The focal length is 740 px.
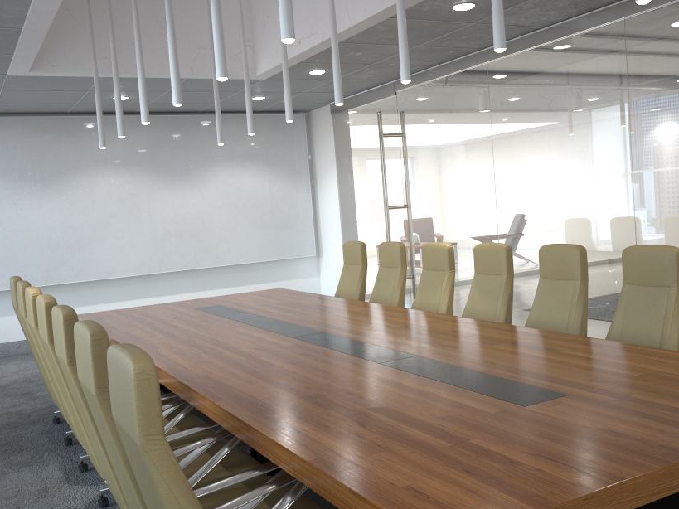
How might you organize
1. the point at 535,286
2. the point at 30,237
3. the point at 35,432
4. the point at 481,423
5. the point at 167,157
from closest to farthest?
the point at 481,423 → the point at 35,432 → the point at 535,286 → the point at 30,237 → the point at 167,157

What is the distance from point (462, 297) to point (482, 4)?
403cm

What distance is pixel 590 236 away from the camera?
7.41m

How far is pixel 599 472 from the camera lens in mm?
2339

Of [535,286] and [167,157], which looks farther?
[167,157]

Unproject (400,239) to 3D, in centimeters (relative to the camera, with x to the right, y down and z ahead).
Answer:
(89, -22, 1060)

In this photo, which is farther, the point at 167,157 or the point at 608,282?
the point at 167,157

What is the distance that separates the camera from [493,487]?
2.29 m

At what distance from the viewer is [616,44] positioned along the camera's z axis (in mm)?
6889

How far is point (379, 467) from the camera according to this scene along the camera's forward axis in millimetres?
2557

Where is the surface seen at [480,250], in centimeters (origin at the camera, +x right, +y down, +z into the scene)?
(119, -3, 618)

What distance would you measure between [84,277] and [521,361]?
28.3 feet

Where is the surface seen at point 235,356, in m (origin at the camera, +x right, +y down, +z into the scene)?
(-0.67, 0.66, 4.75)

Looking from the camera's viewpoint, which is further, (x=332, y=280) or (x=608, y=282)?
(x=332, y=280)

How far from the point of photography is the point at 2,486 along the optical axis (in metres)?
5.32

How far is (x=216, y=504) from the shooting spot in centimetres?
352

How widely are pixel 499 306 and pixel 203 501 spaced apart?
3153 mm

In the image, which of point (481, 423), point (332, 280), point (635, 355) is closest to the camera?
point (481, 423)

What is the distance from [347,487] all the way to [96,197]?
966 cm

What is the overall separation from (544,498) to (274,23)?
24.0ft

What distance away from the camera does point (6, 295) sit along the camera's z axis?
35.5 feet

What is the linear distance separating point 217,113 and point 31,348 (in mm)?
3470

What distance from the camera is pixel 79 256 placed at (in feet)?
36.4
